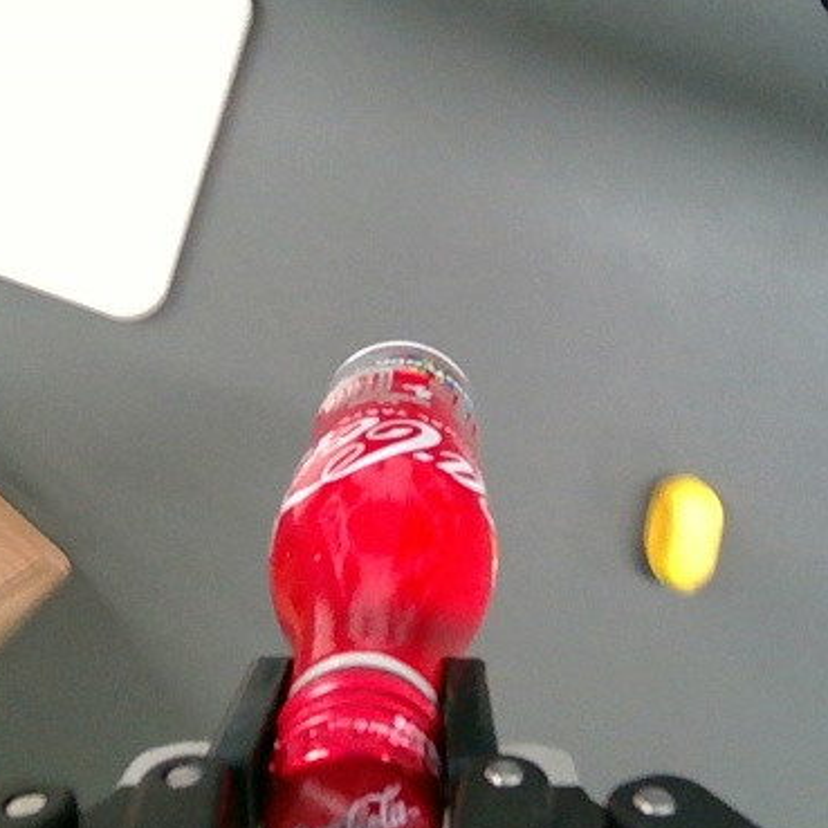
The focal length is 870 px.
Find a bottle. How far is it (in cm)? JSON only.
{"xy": [382, 555], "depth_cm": 16.4}
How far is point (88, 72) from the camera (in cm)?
62.6
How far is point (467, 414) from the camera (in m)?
0.239
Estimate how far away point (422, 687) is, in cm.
13.5
